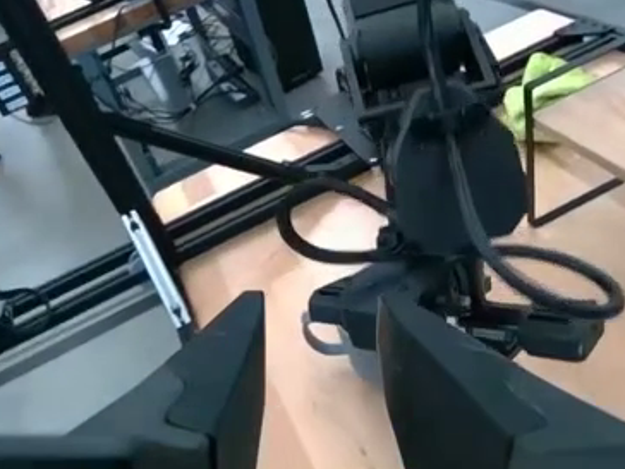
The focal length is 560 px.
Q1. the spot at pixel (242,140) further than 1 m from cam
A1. yes

